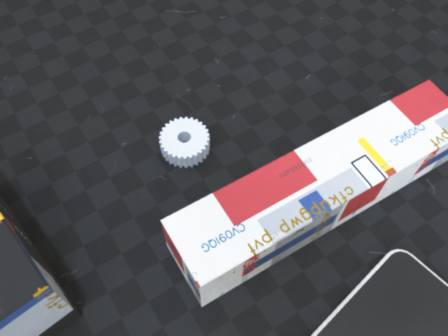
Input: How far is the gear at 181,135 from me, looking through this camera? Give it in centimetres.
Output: 32.3
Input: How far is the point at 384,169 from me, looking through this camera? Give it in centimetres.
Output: 27.2
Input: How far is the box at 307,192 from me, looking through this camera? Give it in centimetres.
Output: 26.4
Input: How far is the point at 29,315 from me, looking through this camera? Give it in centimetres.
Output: 22.2
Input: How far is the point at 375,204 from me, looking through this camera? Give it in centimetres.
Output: 30.7
